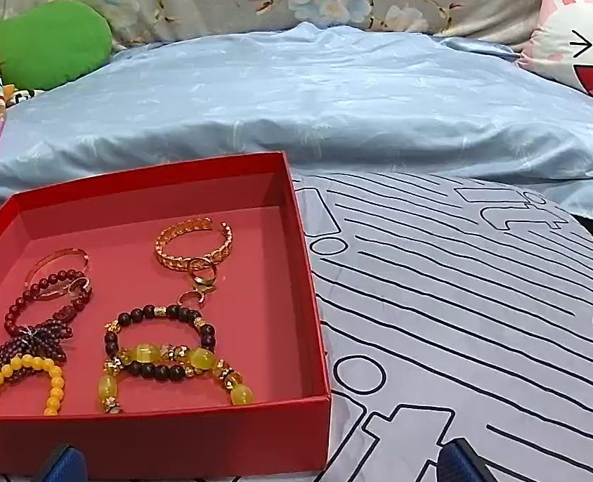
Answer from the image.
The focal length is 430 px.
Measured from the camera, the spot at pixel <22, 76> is eighty-five centimetres away.
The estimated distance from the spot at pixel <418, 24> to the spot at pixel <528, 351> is one hundred seventeen centimetres.
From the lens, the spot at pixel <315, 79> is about sixty-six centimetres away.
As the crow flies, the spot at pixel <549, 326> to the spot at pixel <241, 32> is one hundred fifteen centimetres.
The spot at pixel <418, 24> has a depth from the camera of one hundred twelve centimetres.
